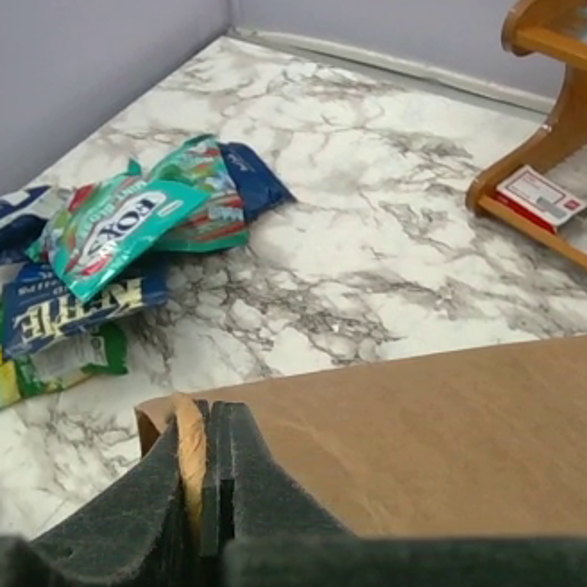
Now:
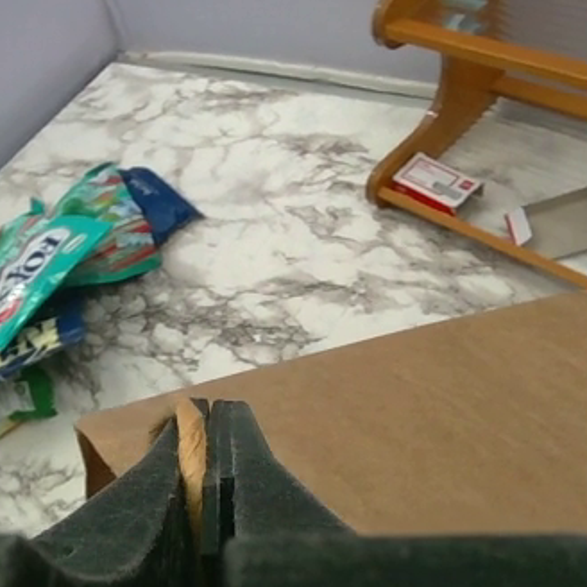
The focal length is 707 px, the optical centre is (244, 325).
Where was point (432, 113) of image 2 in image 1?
[546, 127]
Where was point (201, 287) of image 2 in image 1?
[285, 269]
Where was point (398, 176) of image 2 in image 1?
[501, 186]
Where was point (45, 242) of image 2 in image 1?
[141, 203]
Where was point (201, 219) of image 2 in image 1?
[293, 202]
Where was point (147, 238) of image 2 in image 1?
[238, 214]
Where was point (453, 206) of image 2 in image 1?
[555, 224]
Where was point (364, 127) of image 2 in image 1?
[470, 133]
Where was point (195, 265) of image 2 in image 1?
[282, 247]
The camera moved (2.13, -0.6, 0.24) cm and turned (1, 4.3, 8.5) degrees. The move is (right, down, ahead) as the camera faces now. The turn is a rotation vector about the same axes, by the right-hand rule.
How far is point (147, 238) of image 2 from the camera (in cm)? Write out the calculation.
Same point in image 1: (238, 214)
Lens distortion: small
Without the rotation = (238, 214) rotated by (-1, -4.3, -8.5) degrees = (170, 232)
Parallax in x = 170 - 147 = 23 px
Pixels from centre = 170 - 244 = -74 px
Depth = (focal length * move right - pixels from centre * move ahead) / parallax = (707 * 2.13 - (-74) * 0.24) / 23 = (1505.91 - (-17.76)) / 23 = 1523.67 / 23 = 66.2 cm
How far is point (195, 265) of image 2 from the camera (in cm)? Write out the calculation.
Same point in image 1: (282, 247)
Lens distortion: small
Without the rotation = (282, 247) rotated by (-1, -4.3, -8.5) degrees = (218, 259)
Parallax in x = 218 - 195 = 23 px
Pixels from centre = 218 - 244 = -26 px
Depth = (focal length * move right - pixels from centre * move ahead) / parallax = (707 * 2.13 - (-26) * 0.24) / 23 = (1505.91 - (-6.24)) / 23 = 1512.15 / 23 = 65.7 cm
